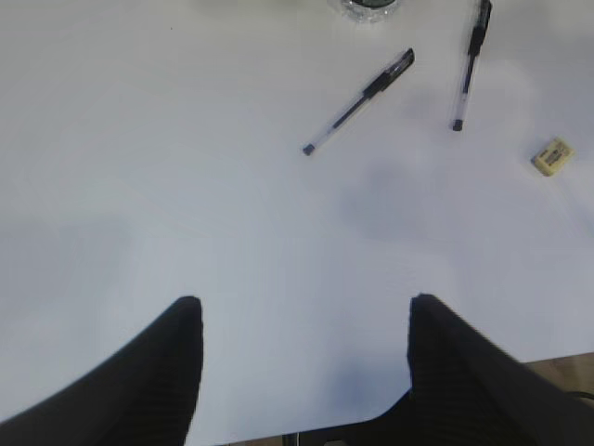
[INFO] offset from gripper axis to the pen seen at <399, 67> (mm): right: 94 and up: 40
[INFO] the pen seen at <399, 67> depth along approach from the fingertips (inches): 14.2
